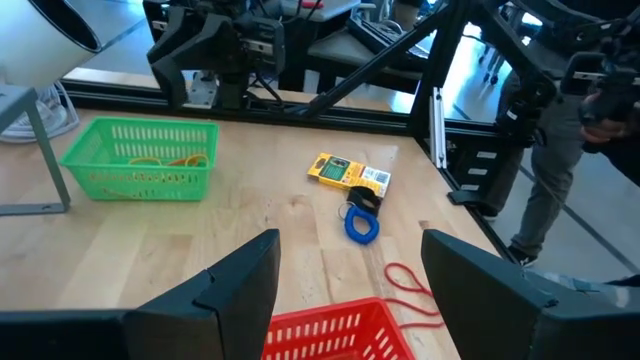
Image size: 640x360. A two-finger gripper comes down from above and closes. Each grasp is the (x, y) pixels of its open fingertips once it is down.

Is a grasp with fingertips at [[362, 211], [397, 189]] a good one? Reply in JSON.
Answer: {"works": false, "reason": "finger_hits_object"}

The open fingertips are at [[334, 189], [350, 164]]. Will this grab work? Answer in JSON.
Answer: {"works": true}

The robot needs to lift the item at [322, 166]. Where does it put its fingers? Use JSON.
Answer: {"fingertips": [[341, 194], [388, 208]]}

